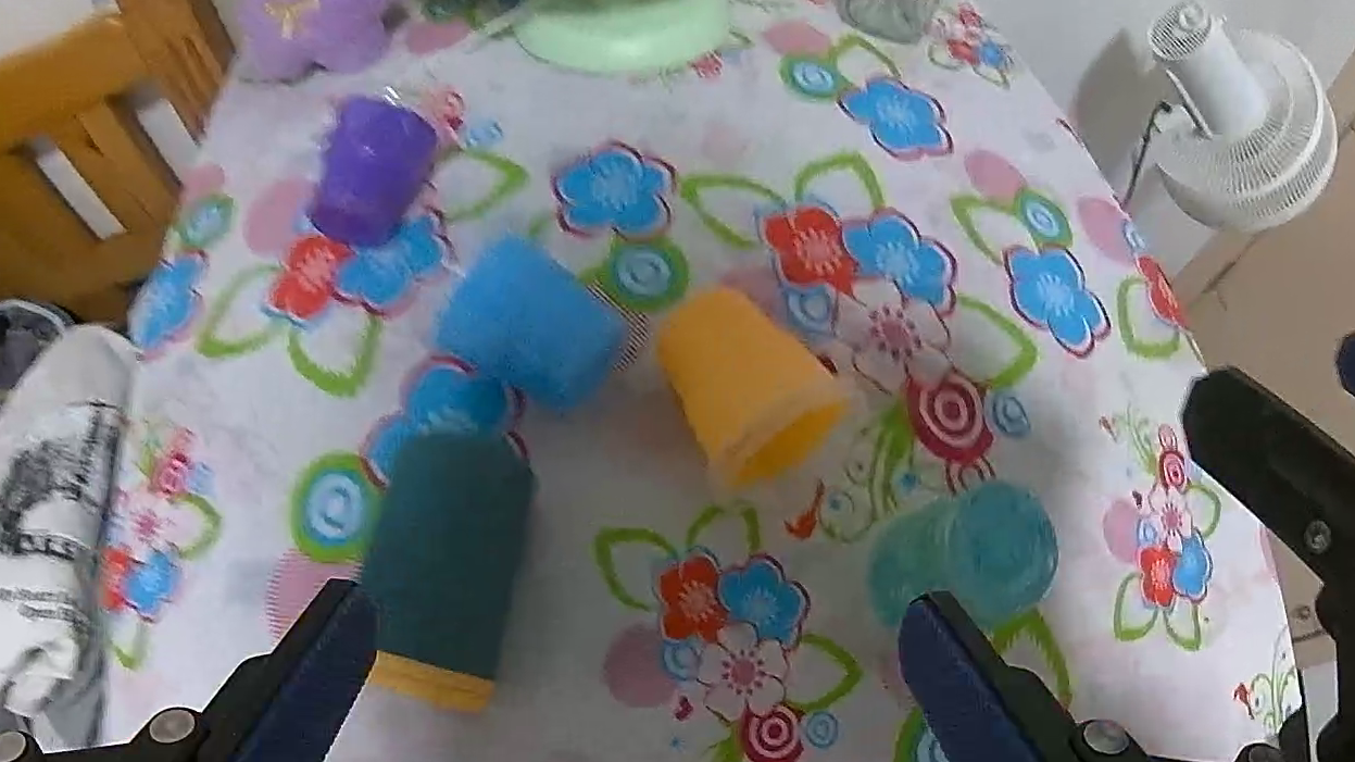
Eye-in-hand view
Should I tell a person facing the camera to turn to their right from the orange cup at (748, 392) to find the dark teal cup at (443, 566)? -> yes
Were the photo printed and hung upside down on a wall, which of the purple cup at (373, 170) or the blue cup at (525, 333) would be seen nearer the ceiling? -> the blue cup
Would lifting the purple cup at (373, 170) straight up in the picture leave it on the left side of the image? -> yes
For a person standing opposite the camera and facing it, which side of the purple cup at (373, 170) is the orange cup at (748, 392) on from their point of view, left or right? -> left
